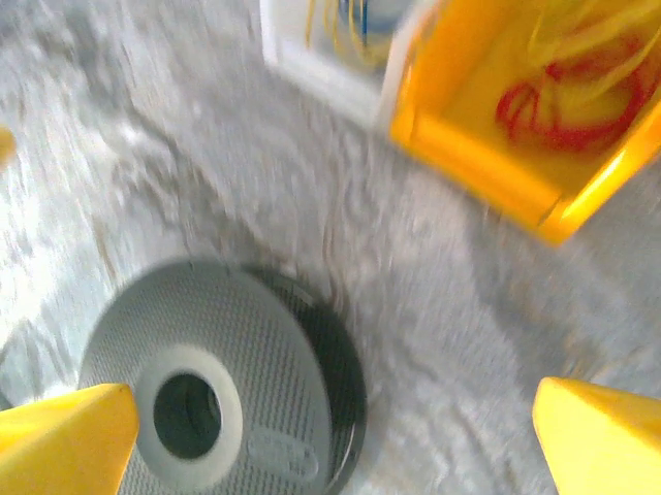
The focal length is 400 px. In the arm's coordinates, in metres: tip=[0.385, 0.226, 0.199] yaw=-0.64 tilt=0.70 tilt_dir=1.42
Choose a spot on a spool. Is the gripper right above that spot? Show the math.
Spool: at (214, 356)
Spot straight below the gripper: (439, 343)
Error right in the image ~ -0.126 m
Error up in the image ~ -0.003 m
Image right, in the arm's axes = (cos(yaw), sin(yaw)) = (cos(-0.64), sin(-0.64)) = (0.802, -0.597)
Image up, in the arm's axes = (-sin(yaw), cos(yaw)) = (0.597, 0.802)
Move = error right * image right + error up * image up = -0.126 * (0.802, -0.597) + (-0.003) * (0.597, 0.802) = (-0.103, 0.073) m
Target = tip + move = (0.385, 0.226) + (-0.103, 0.073) = (0.282, 0.299) m
Length of the move = sqrt((-0.103)**2 + 0.073**2) = 0.126 m
Lined up (within 0.02 m)? 0.126 >= 0.02, so no
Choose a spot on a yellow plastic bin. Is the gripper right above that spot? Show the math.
Yellow plastic bin: at (460, 72)
Spot straight below the gripper: (439, 343)
Error right in the image ~ 0.027 m
Error up in the image ~ 0.170 m
Image right, in the arm's axes = (cos(yaw), sin(yaw)) = (cos(-0.64), sin(-0.64)) = (0.802, -0.597)
Image up, in the arm's axes = (-sin(yaw), cos(yaw)) = (0.597, 0.802)
Move = error right * image right + error up * image up = 0.027 * (0.802, -0.597) + 0.170 * (0.597, 0.802) = (0.123, 0.120) m
Target = tip + move = (0.385, 0.226) + (0.123, 0.120) = (0.508, 0.346) m
Length of the move = sqrt(0.123**2 + 0.120**2) = 0.172 m
Lined up (within 0.02 m)? 0.172 >= 0.02, so no
